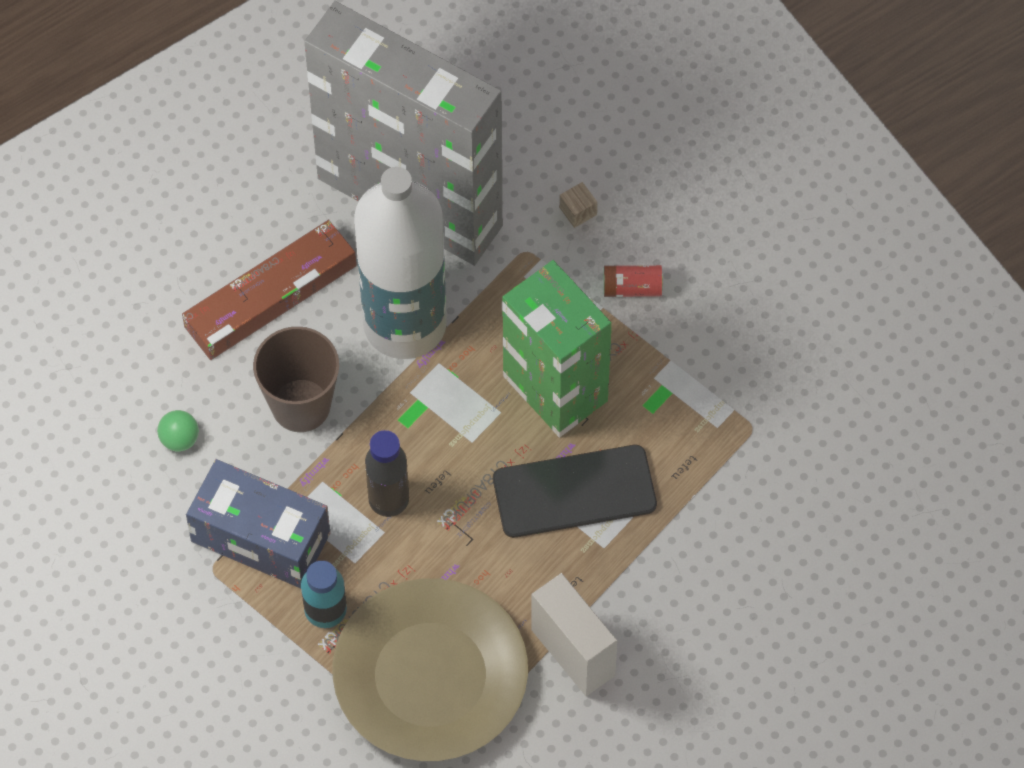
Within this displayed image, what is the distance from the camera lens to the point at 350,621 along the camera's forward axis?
3.923 metres

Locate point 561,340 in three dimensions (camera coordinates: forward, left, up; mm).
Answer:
(3873, -49, 43)

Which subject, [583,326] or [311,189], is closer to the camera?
[583,326]

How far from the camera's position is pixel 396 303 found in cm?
395.4

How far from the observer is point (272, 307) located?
160.06 inches

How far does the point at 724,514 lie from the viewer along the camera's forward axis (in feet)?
13.108

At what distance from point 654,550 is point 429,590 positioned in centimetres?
23.5

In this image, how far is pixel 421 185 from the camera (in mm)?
3883

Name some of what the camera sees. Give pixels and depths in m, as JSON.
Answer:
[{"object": "phone", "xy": [574, 491], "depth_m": 3.997}]

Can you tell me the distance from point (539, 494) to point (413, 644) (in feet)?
0.681

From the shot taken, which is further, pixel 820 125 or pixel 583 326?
pixel 820 125

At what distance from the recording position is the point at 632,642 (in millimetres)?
3935

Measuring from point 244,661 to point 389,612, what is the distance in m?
0.154

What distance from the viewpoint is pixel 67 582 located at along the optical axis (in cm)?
396.4

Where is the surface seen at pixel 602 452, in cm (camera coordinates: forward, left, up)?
(401.5, -9.3, -7.1)

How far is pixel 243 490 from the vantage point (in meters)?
3.928

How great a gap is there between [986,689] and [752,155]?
65.0cm
